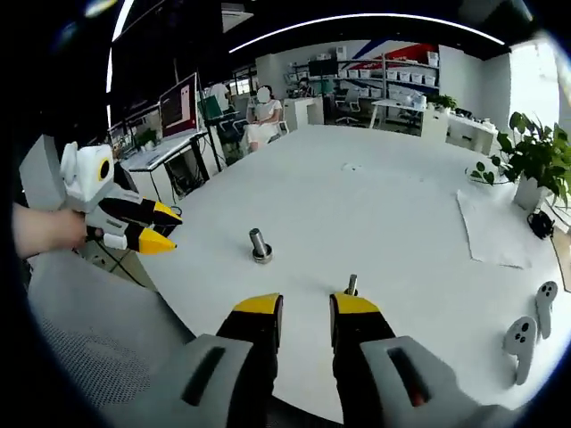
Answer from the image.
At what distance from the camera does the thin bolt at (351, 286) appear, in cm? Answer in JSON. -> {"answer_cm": 22.8}
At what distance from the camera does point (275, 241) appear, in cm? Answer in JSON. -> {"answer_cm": 37.0}
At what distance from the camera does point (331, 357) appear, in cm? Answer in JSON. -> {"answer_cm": 18.7}
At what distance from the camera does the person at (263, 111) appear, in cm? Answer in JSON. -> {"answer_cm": 246.9}
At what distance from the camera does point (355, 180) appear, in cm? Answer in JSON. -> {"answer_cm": 52.0}
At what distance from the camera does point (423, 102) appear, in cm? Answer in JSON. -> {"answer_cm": 219.8}
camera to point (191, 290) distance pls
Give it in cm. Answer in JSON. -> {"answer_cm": 29.0}
